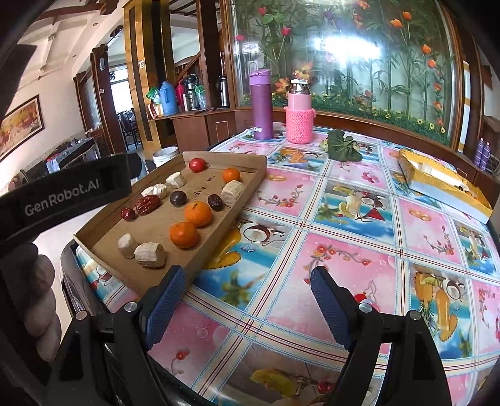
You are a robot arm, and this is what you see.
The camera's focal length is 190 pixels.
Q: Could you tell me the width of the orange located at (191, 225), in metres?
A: Roughly 0.033 m.
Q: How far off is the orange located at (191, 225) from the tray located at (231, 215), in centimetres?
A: Roughly 5.1 cm.
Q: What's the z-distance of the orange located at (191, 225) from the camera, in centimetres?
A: Roughly 22.0 cm.
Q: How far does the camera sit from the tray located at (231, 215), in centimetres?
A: Roughly 23.7 cm.
